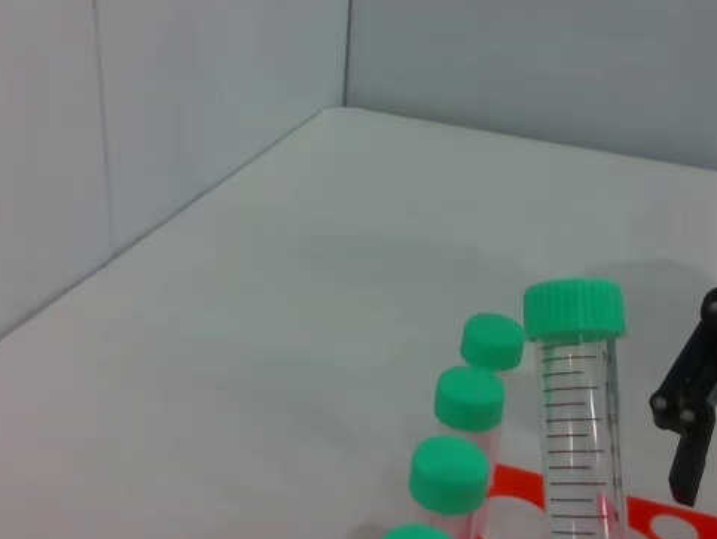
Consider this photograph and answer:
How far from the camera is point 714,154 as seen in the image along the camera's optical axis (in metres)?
0.773

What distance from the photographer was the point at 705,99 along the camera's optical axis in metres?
0.756

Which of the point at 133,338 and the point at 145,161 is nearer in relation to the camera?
the point at 133,338

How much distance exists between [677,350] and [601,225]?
16.1 cm

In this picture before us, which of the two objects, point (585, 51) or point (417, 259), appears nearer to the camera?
point (417, 259)

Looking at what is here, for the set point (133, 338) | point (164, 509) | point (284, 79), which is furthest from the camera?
point (284, 79)

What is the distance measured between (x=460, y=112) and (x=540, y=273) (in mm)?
278

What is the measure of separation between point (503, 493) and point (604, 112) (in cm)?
53.5

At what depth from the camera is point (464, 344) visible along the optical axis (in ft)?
0.965

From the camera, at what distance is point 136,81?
0.526 meters

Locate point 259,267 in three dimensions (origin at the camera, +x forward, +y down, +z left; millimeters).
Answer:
(563, -1, 61)

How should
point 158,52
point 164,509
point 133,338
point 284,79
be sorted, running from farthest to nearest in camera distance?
point 284,79
point 158,52
point 133,338
point 164,509

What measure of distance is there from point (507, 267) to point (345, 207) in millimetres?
130

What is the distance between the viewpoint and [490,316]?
30.2 centimetres

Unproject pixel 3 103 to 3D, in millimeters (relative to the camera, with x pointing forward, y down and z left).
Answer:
(428, -77, 165)

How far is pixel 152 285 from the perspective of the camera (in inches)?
20.99

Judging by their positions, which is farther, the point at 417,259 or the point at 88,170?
the point at 417,259

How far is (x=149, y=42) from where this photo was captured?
1.733 ft

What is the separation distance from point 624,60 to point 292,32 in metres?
0.278

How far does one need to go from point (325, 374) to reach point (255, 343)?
0.046m

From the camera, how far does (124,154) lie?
1.756 ft

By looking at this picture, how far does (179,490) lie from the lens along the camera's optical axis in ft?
1.272

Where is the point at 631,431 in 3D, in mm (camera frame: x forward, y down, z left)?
(450, 80, -136)
